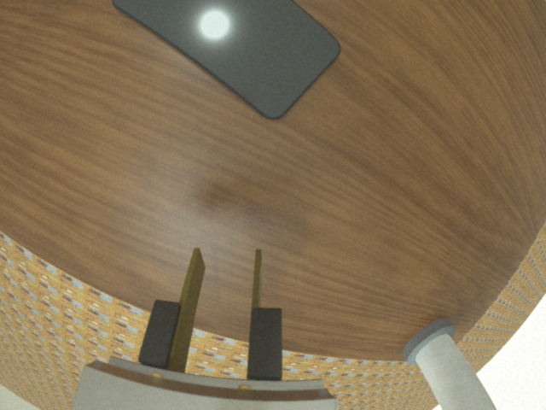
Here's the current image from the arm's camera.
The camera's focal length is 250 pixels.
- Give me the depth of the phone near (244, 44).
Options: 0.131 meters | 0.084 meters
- 0.131 meters
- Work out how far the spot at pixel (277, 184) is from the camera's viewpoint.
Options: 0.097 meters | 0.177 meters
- 0.177 meters
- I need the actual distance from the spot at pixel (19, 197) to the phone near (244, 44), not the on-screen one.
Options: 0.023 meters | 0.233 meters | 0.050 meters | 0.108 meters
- 0.233 meters
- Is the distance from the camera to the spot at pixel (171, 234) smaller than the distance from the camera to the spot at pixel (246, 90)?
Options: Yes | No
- No
